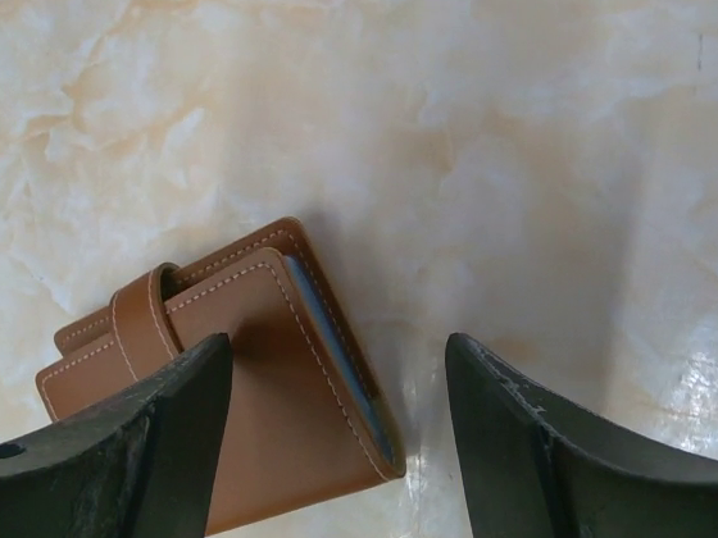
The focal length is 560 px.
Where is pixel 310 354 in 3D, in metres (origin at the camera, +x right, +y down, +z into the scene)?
(-0.013, 0.022, 0.146)

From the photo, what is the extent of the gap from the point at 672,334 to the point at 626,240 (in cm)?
2.5

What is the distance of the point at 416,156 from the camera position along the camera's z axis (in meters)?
0.153

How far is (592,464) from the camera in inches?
2.64

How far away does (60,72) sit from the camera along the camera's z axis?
0.196 metres

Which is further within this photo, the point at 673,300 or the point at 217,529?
the point at 217,529

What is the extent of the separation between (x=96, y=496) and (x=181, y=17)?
0.156m

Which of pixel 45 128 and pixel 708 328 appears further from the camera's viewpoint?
pixel 45 128

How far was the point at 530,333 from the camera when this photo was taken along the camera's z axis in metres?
0.145

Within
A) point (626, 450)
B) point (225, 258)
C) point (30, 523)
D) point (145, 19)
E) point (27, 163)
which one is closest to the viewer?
point (30, 523)

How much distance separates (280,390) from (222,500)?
1.69 inches

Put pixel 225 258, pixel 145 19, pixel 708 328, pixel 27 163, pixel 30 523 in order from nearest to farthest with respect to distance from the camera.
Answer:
pixel 30 523, pixel 708 328, pixel 225 258, pixel 145 19, pixel 27 163

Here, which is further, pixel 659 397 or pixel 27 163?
pixel 27 163

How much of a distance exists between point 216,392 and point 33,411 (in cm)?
12.5

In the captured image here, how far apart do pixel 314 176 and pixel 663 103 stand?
9.2 centimetres

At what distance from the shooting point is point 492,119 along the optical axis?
0.145m

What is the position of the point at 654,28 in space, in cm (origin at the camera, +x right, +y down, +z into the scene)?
(7.0, -5.7, 13.1)

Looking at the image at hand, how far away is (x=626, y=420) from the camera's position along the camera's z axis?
0.139 m

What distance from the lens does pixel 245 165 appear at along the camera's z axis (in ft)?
0.564

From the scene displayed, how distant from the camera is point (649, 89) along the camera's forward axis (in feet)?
0.434

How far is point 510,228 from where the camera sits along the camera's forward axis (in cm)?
14.5

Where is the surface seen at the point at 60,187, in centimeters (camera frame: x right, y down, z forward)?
(-10.8, -3.0, 19.9)

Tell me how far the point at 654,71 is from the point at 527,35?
3.2cm
